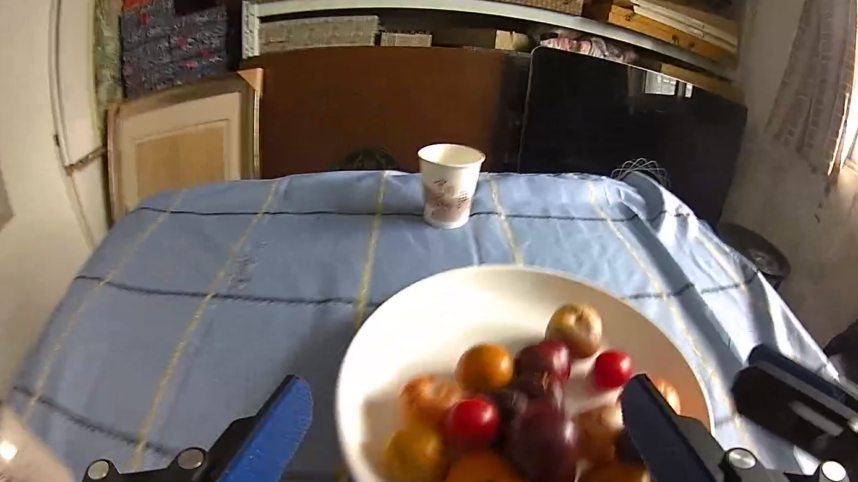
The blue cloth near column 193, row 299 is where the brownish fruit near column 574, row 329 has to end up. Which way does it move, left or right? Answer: Left.
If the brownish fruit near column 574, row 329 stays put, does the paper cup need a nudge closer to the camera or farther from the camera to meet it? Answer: Closer.
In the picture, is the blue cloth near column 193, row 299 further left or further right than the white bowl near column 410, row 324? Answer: Left.
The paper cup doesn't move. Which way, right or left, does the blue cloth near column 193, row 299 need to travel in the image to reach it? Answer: Right.
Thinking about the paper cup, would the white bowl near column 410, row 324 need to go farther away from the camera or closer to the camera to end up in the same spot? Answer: Farther.
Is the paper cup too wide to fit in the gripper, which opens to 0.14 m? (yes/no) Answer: No.
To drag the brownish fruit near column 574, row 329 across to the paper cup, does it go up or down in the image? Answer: Up.
